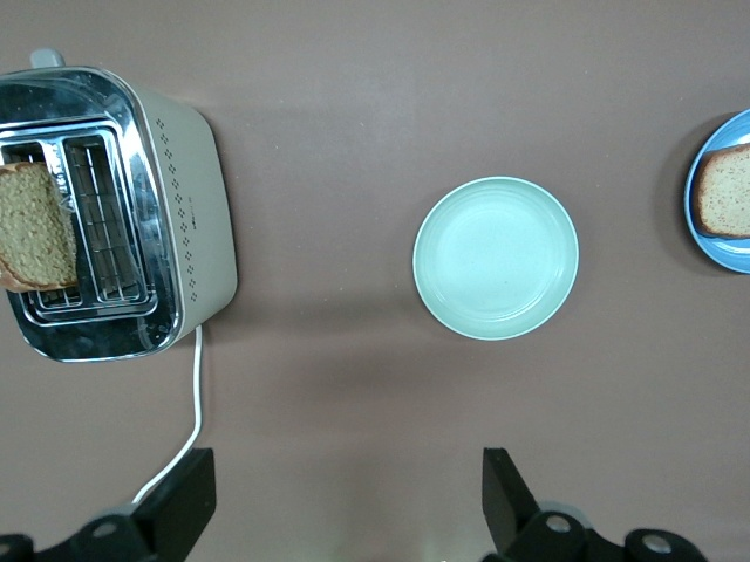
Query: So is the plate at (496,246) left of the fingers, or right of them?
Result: Right.
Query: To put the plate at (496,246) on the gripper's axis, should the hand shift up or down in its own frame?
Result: Up.
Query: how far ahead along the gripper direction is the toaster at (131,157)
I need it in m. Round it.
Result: 0.22m.
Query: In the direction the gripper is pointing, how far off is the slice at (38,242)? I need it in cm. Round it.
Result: 22cm.
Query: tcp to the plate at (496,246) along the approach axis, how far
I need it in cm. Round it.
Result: 40cm.
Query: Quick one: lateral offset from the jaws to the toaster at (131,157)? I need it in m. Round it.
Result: 0.19m to the left.
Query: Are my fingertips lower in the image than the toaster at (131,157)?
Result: Yes.
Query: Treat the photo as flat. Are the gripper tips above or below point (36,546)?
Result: Above.
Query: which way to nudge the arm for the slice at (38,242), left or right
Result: Left.
